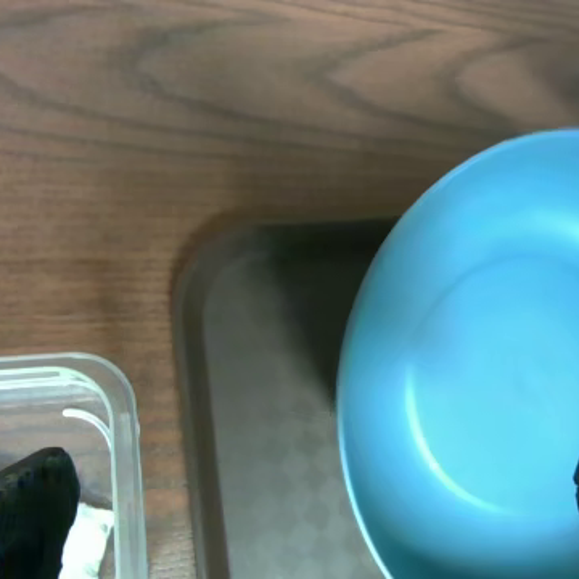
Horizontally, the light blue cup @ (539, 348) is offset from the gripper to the right.
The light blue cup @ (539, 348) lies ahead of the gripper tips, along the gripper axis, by 4.9 in.
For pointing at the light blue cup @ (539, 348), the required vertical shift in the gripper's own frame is down.
